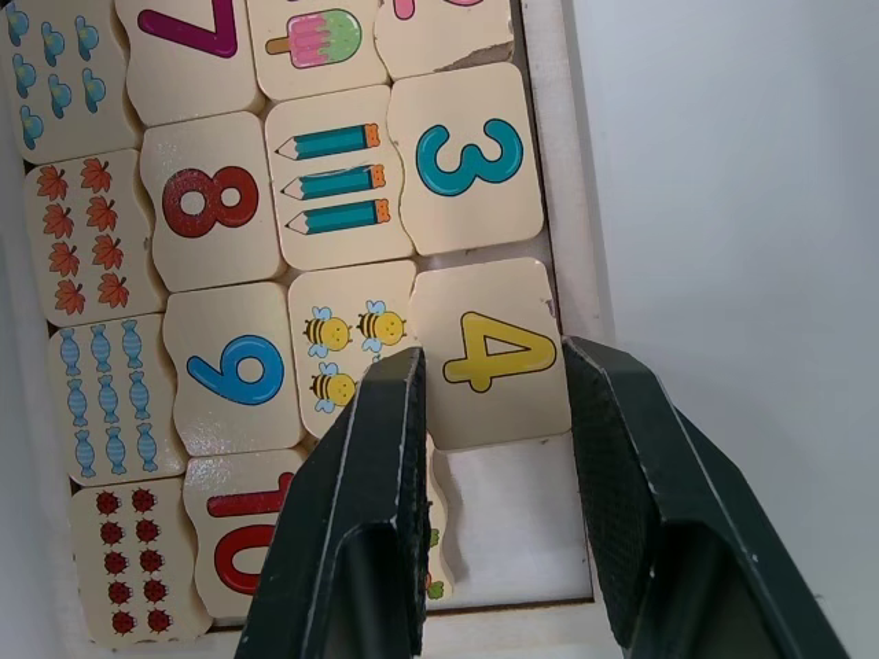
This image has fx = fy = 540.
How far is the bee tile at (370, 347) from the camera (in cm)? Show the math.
Real size ~ 2.6 cm
Edge pixels: (295, 357), (416, 342)
Size in pixels = sqrt((416 - 295)**2 + (357 - 342)**2) = 122 px
Distance = focal length * real size / size in pixels = 540 * 2.6 / 122 = 11.5 cm
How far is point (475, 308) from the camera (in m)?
0.103
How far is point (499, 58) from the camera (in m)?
0.106
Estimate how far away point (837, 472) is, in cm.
10.7
